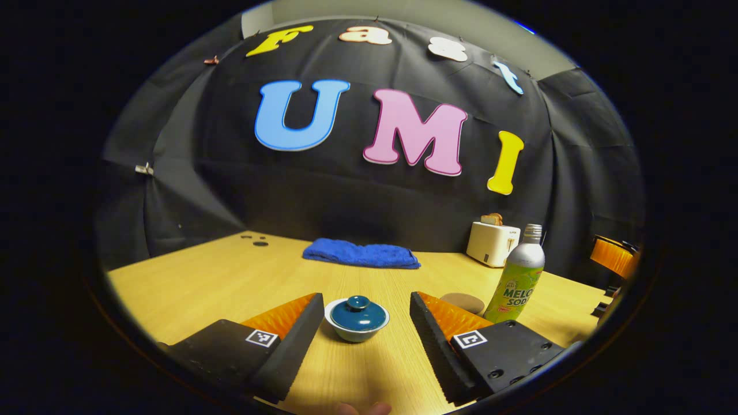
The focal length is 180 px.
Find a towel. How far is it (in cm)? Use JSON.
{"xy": [360, 255], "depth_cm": 51.6}
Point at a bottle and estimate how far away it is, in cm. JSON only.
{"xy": [515, 277], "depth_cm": 14.8}
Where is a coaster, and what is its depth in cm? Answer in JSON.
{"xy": [462, 302], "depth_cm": 26.7}
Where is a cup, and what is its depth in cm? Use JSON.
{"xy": [357, 322], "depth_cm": 15.2}
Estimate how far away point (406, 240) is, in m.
0.639
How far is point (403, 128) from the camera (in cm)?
54.6
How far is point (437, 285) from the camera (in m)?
0.362
